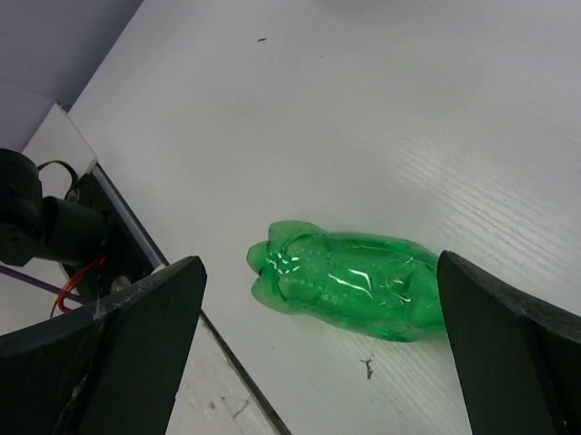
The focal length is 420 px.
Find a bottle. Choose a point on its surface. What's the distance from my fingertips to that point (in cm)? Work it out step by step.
Where the fingertips would meet: pixel (320, 264), depth ≈ 14.9 cm
Bottle: pixel (371, 285), depth ≈ 23.6 cm
Forward = object depth − fingertip depth = 23.6 − 14.9 = 8.7 cm
Right of the fingertips ≈ 2.6 cm
Down from the fingertips ≈ 2.4 cm
Straight-line distance = √(forward² + right² + down²) = √(8.7² + 2.6² + 2.4²) = 9.4 cm
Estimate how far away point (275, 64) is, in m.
0.41
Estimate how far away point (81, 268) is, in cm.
43.8
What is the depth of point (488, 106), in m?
0.28
